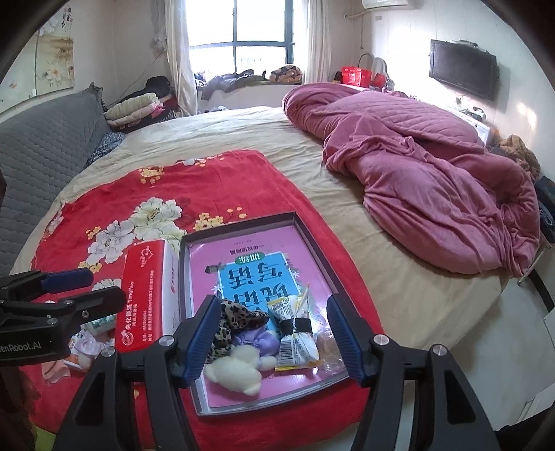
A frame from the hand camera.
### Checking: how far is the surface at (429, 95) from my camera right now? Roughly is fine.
1372 millimetres

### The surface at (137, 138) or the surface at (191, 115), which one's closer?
The surface at (137, 138)

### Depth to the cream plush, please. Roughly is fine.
192 millimetres

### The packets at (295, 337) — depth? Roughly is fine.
230 millimetres

